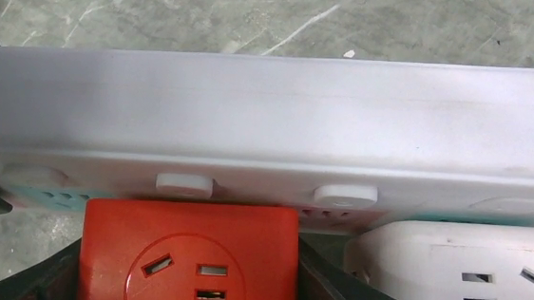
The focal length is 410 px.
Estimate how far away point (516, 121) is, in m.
0.092
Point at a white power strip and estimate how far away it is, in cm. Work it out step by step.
Pixel: (369, 142)
Edges: (197, 195), (203, 54)
Span in the image = sqrt((203 - 197)^2 + (195 - 54)^2) = 141 px
Actual span: about 3.5 cm
Depth = focal length * actual span / span in the image = 410 * 3.5 / 141 = 10.2 cm
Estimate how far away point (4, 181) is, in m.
0.118
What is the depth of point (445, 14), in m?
0.182
